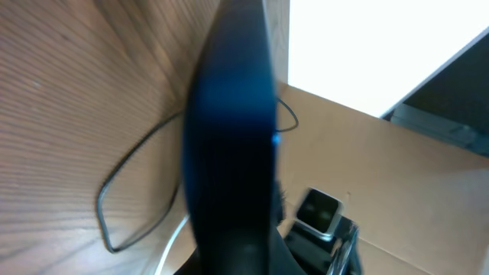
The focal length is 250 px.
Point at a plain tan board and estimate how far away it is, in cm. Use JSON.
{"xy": [408, 182], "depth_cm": 80.5}
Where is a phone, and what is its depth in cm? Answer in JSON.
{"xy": [318, 215], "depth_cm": 25.7}
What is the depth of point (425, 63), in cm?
55.5
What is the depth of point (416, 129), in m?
0.860
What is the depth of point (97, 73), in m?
0.198
